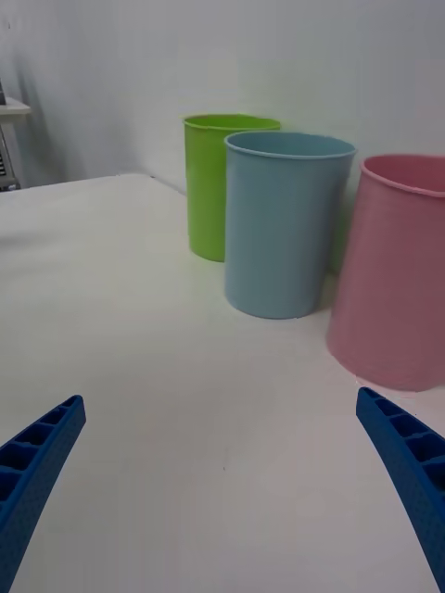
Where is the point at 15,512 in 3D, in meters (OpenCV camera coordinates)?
(-0.050, 0.053, 0.089)

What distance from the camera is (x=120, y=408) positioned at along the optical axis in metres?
0.377

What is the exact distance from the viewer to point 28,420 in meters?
0.361

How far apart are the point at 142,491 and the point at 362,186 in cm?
34.0

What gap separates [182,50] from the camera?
0.762 metres

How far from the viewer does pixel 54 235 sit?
0.727 meters

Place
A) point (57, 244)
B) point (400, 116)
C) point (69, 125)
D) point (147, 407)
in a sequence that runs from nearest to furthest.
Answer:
point (147, 407) → point (400, 116) → point (57, 244) → point (69, 125)

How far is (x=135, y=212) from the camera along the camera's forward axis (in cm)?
84.3

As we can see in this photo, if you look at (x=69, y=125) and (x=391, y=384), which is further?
(x=69, y=125)

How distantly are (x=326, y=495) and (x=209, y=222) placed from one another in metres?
0.439

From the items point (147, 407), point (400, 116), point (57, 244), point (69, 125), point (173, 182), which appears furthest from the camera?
point (69, 125)

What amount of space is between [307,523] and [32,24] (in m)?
1.874

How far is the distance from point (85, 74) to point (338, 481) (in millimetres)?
1363

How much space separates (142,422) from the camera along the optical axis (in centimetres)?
36.4

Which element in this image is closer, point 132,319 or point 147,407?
point 147,407

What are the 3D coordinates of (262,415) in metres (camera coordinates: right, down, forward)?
(0.045, 0.120, 0.375)

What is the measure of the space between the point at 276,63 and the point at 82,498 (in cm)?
65.2

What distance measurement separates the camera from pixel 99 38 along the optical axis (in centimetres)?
102.8

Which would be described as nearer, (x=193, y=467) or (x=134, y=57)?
(x=193, y=467)

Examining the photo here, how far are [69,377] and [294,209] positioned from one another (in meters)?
0.320

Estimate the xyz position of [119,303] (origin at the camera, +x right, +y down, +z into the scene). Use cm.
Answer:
(-14.6, 0.6, 53.6)

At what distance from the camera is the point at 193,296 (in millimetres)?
556

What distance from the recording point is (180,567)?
259 mm
